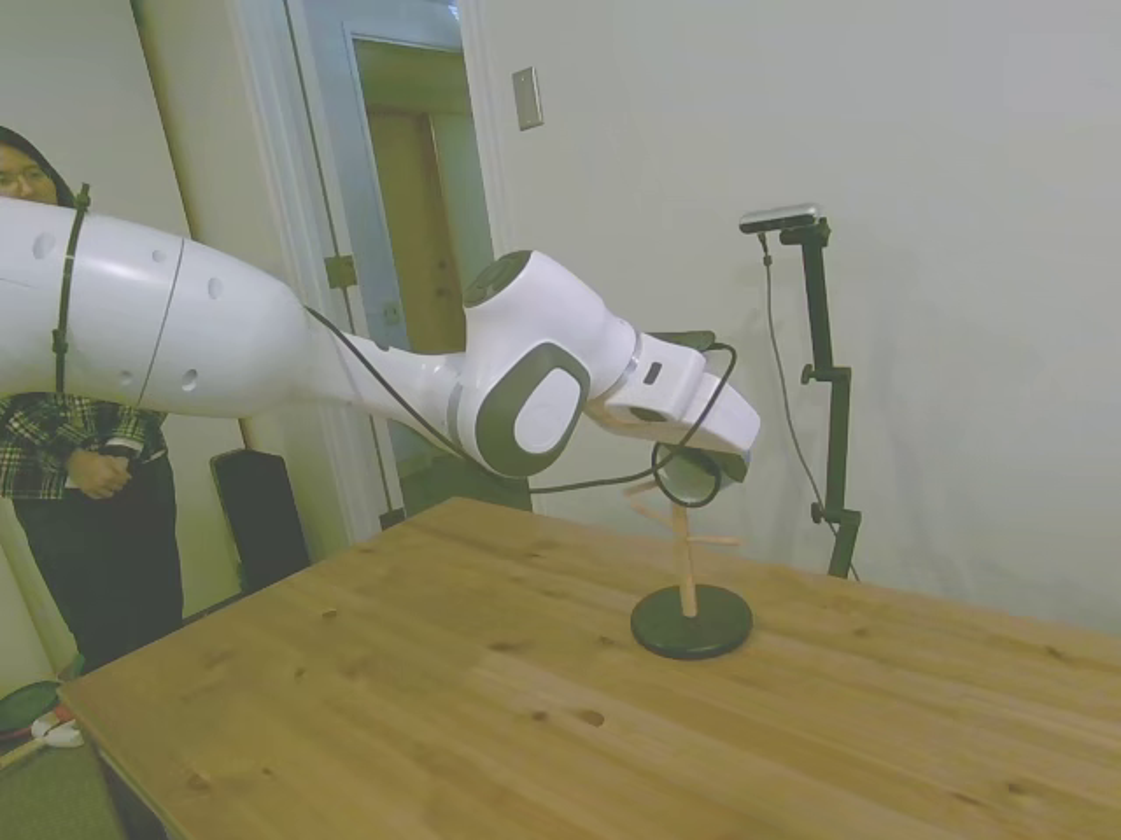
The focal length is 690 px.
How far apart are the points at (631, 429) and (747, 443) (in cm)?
14.2
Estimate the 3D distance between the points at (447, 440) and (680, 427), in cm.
20.8
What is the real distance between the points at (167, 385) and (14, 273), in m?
0.089
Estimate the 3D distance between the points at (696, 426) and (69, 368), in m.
0.430
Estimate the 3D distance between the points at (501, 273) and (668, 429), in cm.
21.9
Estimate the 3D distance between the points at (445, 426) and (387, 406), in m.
0.062
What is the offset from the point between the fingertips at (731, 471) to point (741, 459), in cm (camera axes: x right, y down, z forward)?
0.3, -1.5, -3.0
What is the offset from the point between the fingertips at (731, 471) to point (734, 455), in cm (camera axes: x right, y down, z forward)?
-0.7, -1.9, -4.1
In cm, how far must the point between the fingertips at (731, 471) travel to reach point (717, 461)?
5.7
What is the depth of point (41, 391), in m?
0.390
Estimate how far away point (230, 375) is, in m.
0.412
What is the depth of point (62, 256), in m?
0.363
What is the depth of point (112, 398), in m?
0.404
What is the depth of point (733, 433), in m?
0.581
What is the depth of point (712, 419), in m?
0.571
